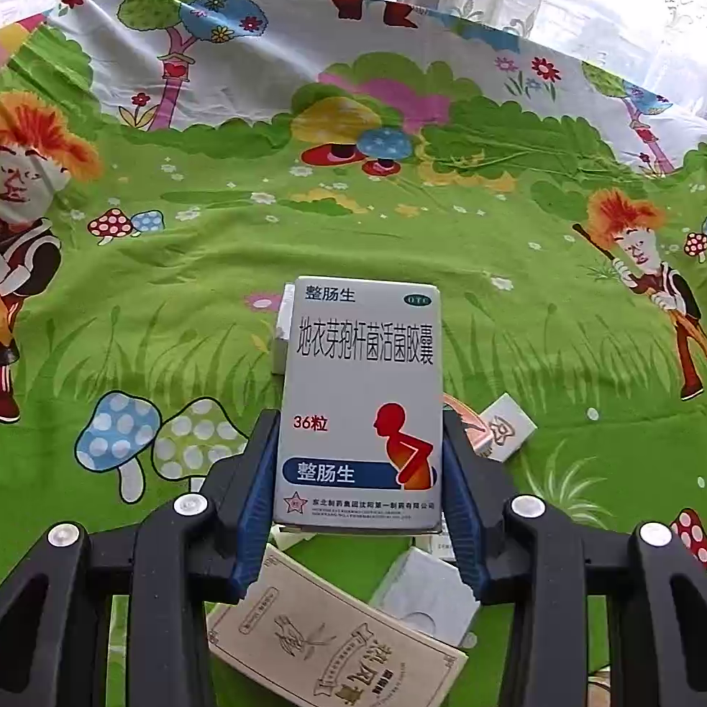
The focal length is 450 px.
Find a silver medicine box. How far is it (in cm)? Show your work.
Pixel: (361, 383)
Edge pixels: (282, 403), (442, 407)
Span in pixels = √((442 − 282)² + (407 − 403)²) = 160 px
True span ≈ 3.9 cm
Depth = focal length × true span / span in pixels = 450 × 3.9 / 160 = 11.0 cm
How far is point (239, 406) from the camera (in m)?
0.240
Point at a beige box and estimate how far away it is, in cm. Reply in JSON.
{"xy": [343, 649], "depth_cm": 13.0}
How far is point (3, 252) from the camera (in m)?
0.246
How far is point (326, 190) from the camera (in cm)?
38.3
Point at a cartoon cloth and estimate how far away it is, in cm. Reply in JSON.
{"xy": [221, 254], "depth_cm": 31.0}
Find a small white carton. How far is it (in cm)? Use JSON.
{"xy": [508, 419], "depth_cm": 24.6}
